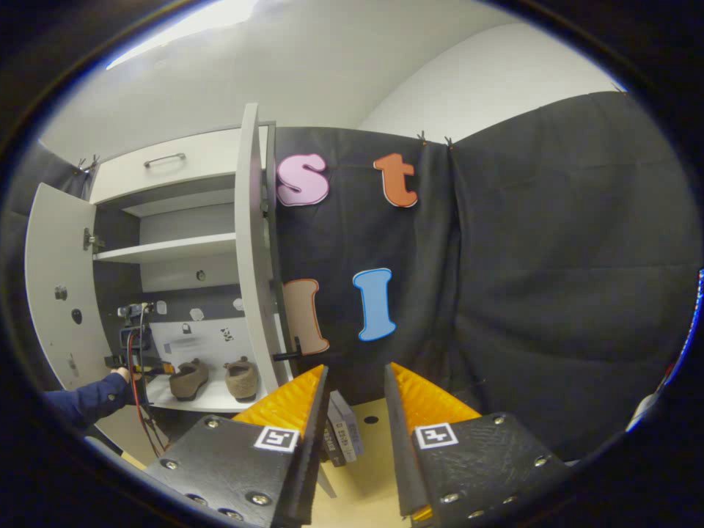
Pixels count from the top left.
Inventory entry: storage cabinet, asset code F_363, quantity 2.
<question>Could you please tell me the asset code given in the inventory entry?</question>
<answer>The asset code in the entry is F_363.</answer>
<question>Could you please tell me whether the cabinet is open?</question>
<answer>Yes, it is open.</answer>
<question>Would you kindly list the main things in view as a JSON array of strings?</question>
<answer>["white cabinet", "pair of brown shoes", "letter cutouts", "black curtain", "gripper fingers", "person's arm", "book-like object"]</answer>
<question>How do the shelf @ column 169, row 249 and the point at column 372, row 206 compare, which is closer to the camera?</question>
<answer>the shelf @ column 169, row 249</answer>
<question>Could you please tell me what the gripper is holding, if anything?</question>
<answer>The gripper doesn't appear to be holding anything; its jaws are open.</answer>
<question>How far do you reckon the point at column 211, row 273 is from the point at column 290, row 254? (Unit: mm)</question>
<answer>279 mm</answer>
